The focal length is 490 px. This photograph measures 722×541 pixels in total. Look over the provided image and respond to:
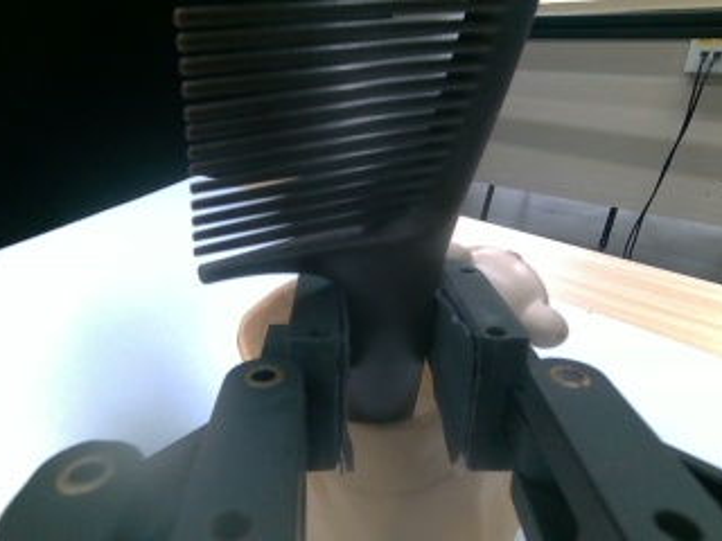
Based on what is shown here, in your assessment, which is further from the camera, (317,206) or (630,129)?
(630,129)

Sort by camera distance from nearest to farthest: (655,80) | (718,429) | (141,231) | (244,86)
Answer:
(244,86) → (718,429) → (141,231) → (655,80)

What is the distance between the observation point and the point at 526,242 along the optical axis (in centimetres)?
36.8

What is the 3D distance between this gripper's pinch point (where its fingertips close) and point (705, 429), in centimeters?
15.9

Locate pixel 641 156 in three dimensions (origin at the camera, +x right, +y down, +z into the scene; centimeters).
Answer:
(68.5, -27.9, 121.9)

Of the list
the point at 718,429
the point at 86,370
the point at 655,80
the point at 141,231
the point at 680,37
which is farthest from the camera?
the point at 655,80

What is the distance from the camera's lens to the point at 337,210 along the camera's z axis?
8.4cm

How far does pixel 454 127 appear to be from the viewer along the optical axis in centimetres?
8.0

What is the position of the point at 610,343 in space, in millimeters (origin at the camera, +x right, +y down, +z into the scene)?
(118, 35, 237)

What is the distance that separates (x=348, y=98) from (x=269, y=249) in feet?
0.09

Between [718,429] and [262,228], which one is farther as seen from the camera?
[718,429]

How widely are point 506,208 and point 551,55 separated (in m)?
0.77

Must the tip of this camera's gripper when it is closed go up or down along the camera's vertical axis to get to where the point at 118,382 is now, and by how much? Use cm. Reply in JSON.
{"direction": "down", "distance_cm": 4.7}

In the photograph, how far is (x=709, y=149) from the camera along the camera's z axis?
3.689 feet

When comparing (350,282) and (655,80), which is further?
(655,80)

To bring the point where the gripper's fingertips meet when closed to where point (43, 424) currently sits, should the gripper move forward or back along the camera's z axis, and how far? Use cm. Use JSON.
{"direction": "forward", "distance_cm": 10.3}

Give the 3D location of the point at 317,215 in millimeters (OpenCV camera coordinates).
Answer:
(-8, -9, 84)

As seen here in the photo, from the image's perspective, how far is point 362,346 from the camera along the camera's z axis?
96mm

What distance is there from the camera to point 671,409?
20.1 centimetres

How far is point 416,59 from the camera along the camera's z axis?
7.4 cm

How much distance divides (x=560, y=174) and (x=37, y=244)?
130.7 cm

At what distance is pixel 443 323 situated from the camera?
0.09 metres

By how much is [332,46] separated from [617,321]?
232mm

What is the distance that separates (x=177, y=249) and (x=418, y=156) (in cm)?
31.7

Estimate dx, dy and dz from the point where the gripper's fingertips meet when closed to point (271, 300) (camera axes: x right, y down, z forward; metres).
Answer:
(-0.032, 0.001, 0.037)

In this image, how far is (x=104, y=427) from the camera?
212 millimetres

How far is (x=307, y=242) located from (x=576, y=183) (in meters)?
1.43
